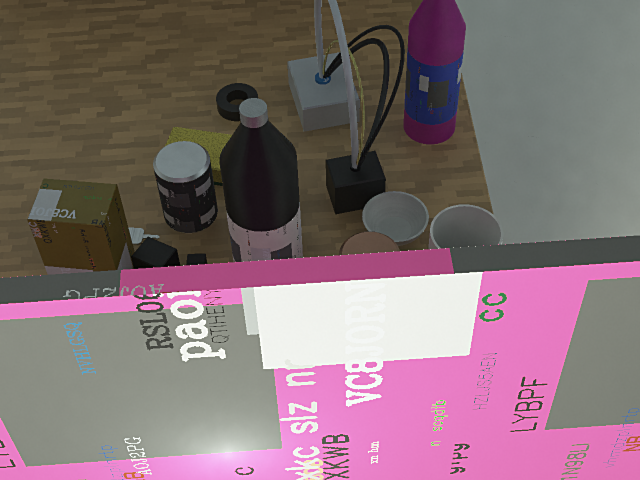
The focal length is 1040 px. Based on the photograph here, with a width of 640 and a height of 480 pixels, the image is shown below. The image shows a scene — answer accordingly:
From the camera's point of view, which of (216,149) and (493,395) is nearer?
(493,395)

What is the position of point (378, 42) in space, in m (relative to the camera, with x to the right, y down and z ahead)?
(0.081, -0.273, 1.443)

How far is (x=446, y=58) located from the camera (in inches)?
54.53

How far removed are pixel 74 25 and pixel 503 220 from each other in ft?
3.945

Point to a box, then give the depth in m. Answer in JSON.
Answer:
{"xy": [80, 227], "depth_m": 1.226}

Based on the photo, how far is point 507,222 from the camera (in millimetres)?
2498

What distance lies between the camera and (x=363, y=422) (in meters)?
0.764

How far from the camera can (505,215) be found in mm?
2512

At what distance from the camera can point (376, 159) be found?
1.414 m

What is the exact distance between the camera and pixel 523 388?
741 mm

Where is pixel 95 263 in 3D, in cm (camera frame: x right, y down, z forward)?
(-27.5, 2.9, 127.8)

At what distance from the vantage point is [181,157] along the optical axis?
135.3cm

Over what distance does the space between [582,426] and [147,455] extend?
32.9 cm

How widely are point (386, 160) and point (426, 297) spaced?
2.816ft

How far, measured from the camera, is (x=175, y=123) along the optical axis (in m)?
1.549

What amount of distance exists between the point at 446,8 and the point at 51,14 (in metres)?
0.714

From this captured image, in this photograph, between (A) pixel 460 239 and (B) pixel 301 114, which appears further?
(B) pixel 301 114

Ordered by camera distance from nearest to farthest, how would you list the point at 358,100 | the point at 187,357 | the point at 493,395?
the point at 187,357
the point at 493,395
the point at 358,100
